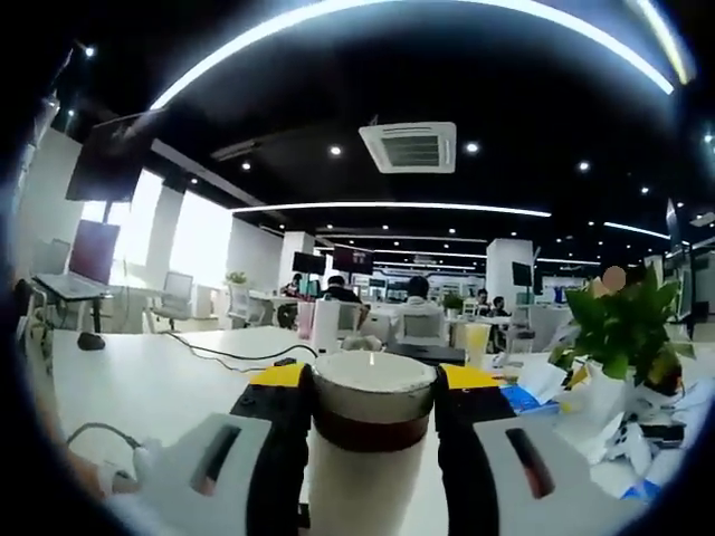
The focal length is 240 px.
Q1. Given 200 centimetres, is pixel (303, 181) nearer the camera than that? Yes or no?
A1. No.

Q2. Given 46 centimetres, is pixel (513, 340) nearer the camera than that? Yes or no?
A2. No.

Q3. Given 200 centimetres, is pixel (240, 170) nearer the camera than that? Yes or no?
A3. No.

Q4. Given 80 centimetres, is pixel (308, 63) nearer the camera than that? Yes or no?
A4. No.

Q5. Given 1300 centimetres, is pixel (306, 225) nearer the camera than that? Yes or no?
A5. Yes.

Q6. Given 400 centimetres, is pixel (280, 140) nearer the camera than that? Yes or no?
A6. Yes.

